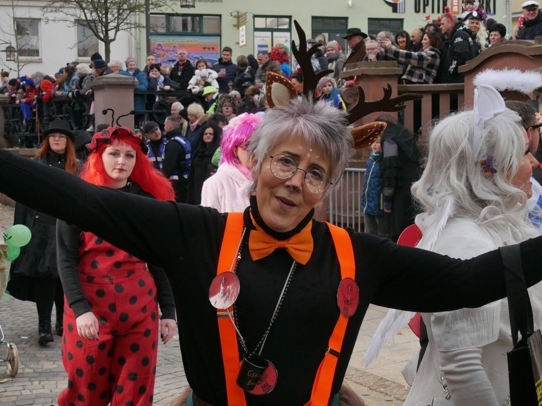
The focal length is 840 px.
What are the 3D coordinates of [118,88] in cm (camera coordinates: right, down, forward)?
(-282, -213, 1549)

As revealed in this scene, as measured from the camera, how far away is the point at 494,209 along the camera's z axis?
300 centimetres

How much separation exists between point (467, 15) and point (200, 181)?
4.81 m

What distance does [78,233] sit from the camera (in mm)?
4485

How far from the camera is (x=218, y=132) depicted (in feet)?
39.3

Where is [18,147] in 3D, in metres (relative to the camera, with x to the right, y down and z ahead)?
(-6.46, -1.43, 21.42)

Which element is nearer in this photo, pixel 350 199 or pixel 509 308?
pixel 509 308

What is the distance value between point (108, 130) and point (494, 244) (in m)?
2.62

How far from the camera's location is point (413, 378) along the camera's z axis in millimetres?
3444

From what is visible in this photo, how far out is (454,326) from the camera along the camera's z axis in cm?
281

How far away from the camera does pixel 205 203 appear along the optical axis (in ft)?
17.8

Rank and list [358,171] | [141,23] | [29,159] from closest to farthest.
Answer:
[29,159]
[358,171]
[141,23]

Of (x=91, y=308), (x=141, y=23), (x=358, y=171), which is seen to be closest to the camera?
(x=91, y=308)

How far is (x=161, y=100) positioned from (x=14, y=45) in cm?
2297

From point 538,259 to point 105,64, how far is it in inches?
609

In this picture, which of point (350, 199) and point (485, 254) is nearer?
point (485, 254)

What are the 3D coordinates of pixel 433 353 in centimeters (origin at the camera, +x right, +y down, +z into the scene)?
(59, 55, 305)

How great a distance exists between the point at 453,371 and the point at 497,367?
207 mm

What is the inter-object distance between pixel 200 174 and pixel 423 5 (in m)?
31.7

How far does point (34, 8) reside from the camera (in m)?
37.6

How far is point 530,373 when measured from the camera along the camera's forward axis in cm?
241

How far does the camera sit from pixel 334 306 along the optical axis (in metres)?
2.45

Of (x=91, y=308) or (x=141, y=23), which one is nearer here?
(x=91, y=308)
